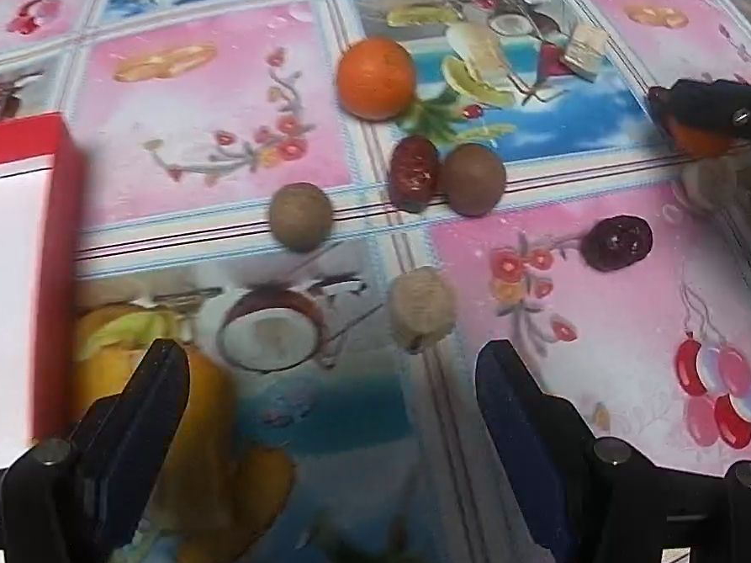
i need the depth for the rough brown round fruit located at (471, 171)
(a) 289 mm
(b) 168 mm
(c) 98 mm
b
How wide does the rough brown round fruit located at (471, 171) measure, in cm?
2.3 cm
